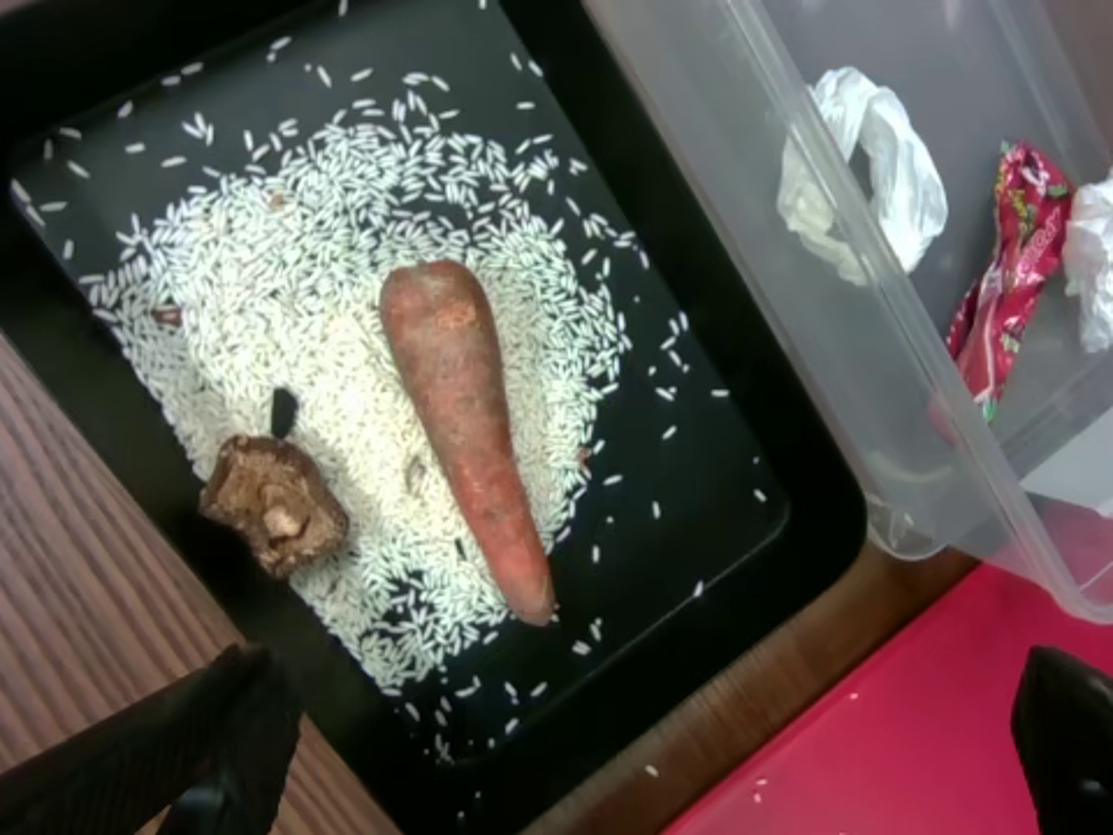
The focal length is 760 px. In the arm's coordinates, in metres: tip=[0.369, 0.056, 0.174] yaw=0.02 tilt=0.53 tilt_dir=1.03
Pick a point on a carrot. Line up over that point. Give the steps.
Carrot: at (434, 305)
Where the gripper would land: (506, 515)
Offset right in the image ≈ -0.024 m
Offset up in the image ≈ 0.065 m
Image right, in the arm's axes = (cos(yaw), sin(yaw)) = (cos(0.02), sin(0.02)) = (1.000, 0.020)
Image up, in the arm's axes = (-sin(yaw), cos(yaw)) = (-0.020, 1.000)
Move = offset right × image right + offset up × image up = -0.024 × (1.000, 0.020) + 0.065 × (-0.020, 1.000) = (-0.025, 0.065) m
New position = tip + move = (0.369, 0.056) + (-0.025, 0.065) = (0.344, 0.121) m
Length of the move = √((-0.025)² + 0.065²) = 0.070 m
Lined up before moving (within 0.02 m)? 0.070 ≥ 0.02, so no
